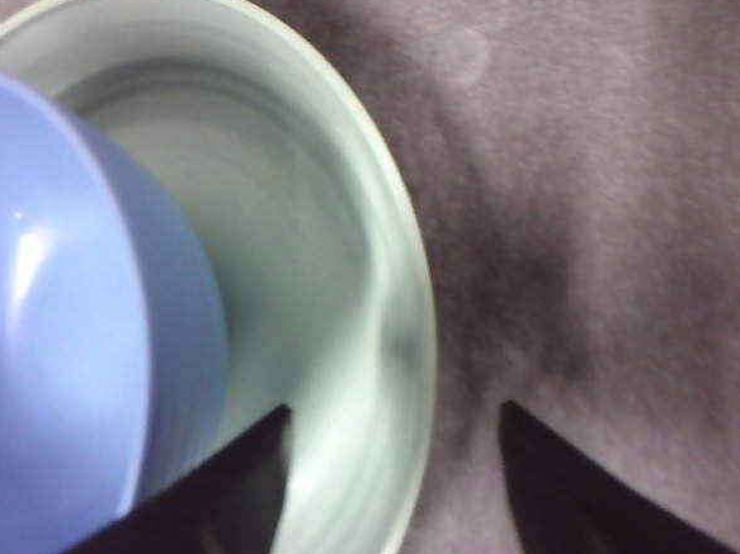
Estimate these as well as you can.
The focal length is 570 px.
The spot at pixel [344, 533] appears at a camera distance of six inches.
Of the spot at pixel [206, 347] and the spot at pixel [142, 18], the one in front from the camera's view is the spot at pixel [206, 347].
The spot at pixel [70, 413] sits seven inches from the camera.
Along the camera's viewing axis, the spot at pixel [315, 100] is six inches out.
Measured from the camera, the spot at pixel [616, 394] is five inches away.
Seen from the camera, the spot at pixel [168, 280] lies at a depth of five inches.
